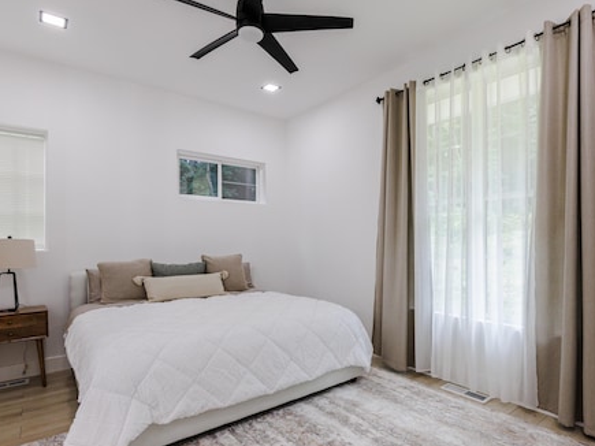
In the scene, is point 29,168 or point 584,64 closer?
point 584,64

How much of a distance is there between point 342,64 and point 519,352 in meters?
2.84

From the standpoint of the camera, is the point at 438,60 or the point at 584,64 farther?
the point at 438,60

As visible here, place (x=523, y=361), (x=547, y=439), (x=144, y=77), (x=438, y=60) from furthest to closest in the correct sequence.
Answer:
(x=144, y=77), (x=438, y=60), (x=523, y=361), (x=547, y=439)

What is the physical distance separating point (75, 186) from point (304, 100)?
8.44 feet

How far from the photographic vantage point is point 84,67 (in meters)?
3.61

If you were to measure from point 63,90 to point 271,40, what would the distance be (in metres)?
2.30

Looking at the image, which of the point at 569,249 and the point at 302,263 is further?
the point at 302,263

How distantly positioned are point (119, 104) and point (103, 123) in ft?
0.87

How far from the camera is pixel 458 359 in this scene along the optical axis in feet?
9.44

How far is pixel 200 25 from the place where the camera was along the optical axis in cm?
290

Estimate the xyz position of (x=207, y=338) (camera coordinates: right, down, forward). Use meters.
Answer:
(-0.54, 0.70, 2.20)

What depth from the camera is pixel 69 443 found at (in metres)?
1.75

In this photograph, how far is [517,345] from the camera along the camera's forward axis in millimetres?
2527

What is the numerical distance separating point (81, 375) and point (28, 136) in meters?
2.45

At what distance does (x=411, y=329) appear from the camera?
323 centimetres

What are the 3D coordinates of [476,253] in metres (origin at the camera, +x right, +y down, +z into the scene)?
(1.38, 0.24, 2.78)

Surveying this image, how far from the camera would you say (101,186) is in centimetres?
368

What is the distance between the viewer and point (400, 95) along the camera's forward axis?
3.46 metres

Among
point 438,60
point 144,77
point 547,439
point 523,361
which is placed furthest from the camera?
point 144,77

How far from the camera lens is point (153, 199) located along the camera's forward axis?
156 inches

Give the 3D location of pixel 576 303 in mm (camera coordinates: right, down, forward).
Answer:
(1708, 493, 2175)

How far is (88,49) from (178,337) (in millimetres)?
2647
